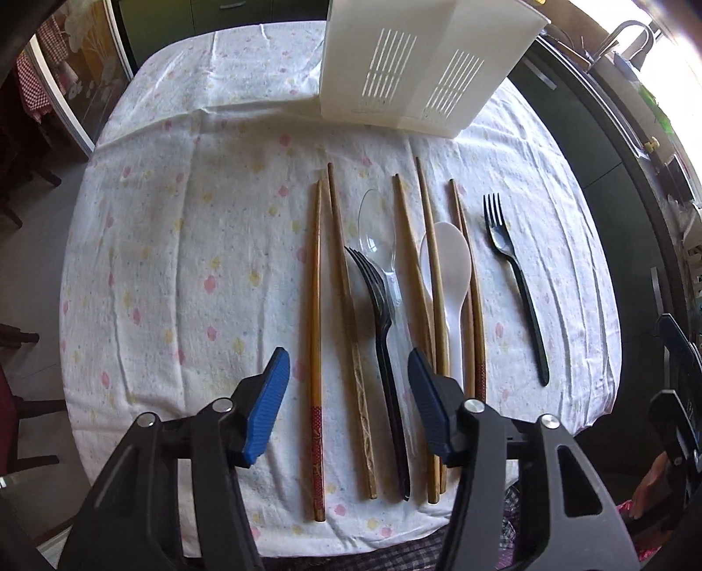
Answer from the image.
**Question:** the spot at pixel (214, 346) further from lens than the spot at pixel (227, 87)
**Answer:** Nope

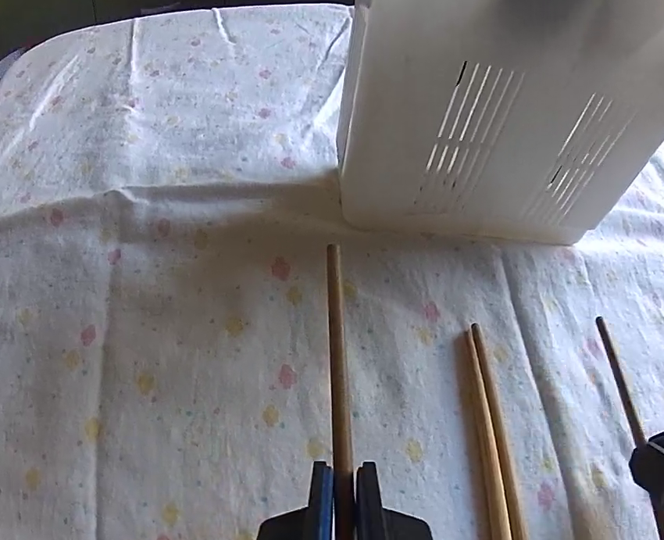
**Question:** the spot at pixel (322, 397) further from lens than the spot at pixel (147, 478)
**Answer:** Yep

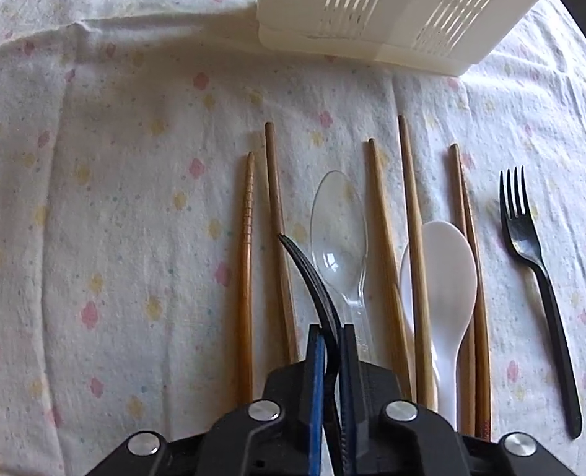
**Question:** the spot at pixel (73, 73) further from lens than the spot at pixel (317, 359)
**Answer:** Yep

